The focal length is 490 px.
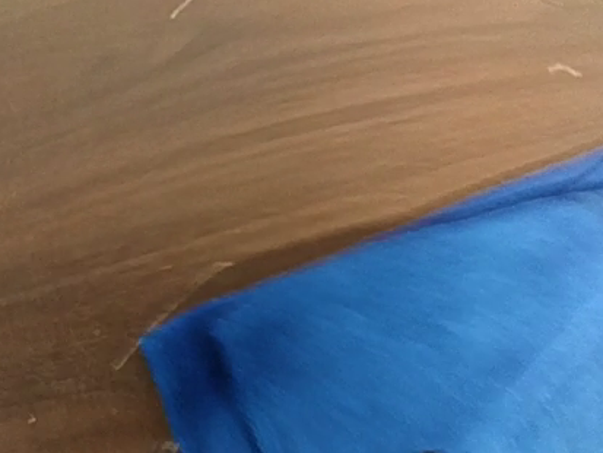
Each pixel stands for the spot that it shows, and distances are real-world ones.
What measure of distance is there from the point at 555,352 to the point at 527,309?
21 mm

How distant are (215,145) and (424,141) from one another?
0.285 feet

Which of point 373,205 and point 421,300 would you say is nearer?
point 421,300

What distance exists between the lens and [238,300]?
6.23 inches

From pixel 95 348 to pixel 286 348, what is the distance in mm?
68

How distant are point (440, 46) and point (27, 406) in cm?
23.6

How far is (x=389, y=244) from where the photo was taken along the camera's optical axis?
16.9 centimetres

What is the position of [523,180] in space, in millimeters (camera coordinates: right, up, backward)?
(98, 20, -201)

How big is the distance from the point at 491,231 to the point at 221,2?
15.9 centimetres

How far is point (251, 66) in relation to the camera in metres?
0.204

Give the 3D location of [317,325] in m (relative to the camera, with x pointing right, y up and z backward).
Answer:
(0.005, -0.032, -0.156)

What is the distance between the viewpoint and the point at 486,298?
0.162 meters

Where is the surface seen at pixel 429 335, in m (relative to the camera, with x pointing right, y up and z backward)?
(0.043, -0.036, -0.157)

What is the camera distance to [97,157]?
0.181 metres

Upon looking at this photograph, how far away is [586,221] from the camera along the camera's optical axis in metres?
0.176

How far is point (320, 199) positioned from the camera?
0.187 m

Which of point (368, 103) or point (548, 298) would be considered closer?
point (548, 298)

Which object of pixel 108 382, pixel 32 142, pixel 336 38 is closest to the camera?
pixel 108 382

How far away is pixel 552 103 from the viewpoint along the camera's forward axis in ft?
0.724

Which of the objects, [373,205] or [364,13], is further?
[364,13]

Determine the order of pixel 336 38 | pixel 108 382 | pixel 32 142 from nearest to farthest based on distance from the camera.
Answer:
pixel 108 382 < pixel 32 142 < pixel 336 38

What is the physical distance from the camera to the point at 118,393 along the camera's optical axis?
0.154 meters

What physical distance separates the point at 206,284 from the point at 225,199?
0.033 meters
